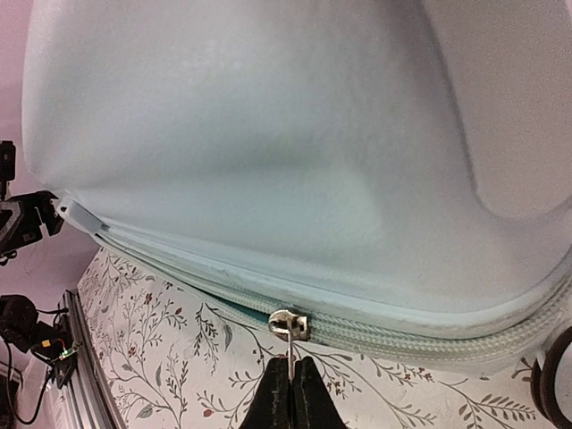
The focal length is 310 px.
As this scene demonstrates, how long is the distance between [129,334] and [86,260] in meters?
0.426

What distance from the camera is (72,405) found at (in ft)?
1.069

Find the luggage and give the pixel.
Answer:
(269,134)

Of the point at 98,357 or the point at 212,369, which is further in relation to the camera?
the point at 98,357

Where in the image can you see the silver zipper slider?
(290,324)

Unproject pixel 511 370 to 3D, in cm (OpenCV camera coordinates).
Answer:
(12.9, 9.1, 12.6)

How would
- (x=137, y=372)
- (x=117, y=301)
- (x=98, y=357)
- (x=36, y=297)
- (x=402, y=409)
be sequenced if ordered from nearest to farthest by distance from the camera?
(x=402, y=409) < (x=137, y=372) < (x=98, y=357) < (x=117, y=301) < (x=36, y=297)

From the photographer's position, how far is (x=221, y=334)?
0.268 m

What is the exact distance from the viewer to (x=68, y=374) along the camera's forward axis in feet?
1.222

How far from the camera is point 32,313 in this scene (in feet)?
1.313

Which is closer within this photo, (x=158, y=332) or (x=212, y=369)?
(x=212, y=369)

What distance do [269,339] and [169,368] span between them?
0.426 ft

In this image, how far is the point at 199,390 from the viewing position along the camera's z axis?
0.784 ft

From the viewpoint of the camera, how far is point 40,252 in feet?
1.873

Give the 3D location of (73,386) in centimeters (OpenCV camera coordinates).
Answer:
(-34.9, 28.3, 35.6)

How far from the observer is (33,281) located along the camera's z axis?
0.561 m

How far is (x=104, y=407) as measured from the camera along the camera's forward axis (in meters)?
0.289

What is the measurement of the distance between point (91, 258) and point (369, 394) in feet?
2.441

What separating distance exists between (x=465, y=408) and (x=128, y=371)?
0.358 m
